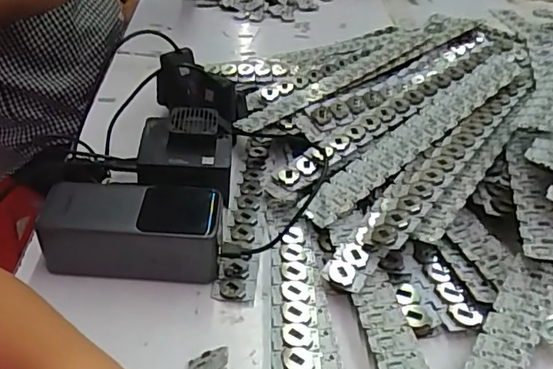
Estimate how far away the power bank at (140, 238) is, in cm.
40.2
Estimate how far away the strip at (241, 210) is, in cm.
44.4
